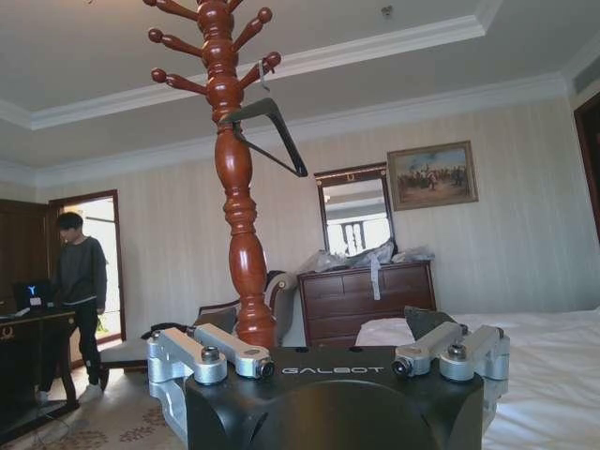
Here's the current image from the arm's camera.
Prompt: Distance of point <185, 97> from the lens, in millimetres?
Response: 3176 mm.

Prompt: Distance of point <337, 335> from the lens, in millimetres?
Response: 3279 mm.

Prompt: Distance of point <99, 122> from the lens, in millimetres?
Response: 3459 mm.

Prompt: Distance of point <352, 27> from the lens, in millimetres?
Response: 2709 mm.

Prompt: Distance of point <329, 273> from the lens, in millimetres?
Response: 3339 mm.

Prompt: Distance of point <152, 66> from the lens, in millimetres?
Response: 2883 mm.

